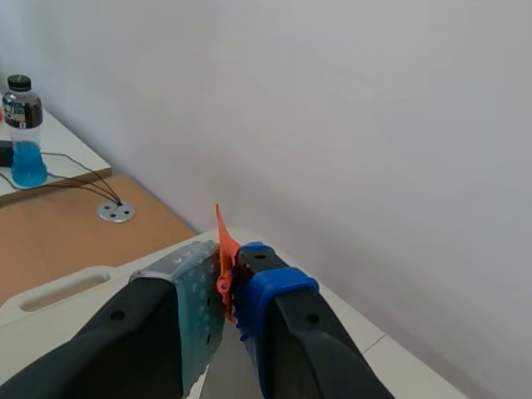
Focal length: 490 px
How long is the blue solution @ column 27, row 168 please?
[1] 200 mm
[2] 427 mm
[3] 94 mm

[3]

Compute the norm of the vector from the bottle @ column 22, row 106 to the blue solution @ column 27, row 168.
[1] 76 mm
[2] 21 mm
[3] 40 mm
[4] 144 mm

[4]

